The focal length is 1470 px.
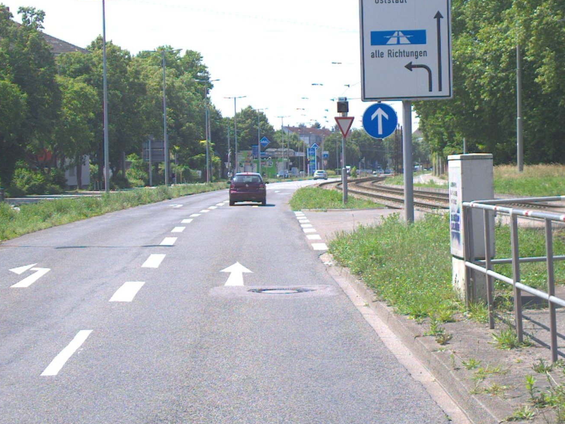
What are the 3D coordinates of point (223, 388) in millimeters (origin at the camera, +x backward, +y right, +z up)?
(-10130, -407, -1206)

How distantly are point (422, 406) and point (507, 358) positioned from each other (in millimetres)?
1217

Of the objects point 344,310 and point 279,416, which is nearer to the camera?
point 279,416

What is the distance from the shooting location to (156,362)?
11.6 metres

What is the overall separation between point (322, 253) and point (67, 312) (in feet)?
33.0

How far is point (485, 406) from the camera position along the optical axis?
29.4 ft

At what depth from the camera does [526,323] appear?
1107 centimetres

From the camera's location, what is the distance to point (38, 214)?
39.4 m

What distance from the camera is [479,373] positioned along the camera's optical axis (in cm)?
995

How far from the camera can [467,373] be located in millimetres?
10056

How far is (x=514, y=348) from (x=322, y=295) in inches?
258

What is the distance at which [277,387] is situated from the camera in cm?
1031

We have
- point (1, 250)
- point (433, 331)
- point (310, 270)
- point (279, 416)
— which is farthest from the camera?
point (1, 250)

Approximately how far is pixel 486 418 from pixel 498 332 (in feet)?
11.1

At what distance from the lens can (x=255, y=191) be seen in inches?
2515

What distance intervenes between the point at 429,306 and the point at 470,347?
238 centimetres

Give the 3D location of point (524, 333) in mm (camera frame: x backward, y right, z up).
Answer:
(-11098, 1811, -905)

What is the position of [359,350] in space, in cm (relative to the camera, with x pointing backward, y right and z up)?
(-1237, 64, -115)

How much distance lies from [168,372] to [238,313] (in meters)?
4.64

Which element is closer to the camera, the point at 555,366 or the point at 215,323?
the point at 555,366

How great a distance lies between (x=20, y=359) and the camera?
11.9 m

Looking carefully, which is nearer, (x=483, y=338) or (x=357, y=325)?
(x=483, y=338)

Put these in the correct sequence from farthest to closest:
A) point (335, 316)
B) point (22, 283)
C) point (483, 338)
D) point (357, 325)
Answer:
point (22, 283) > point (335, 316) > point (357, 325) > point (483, 338)
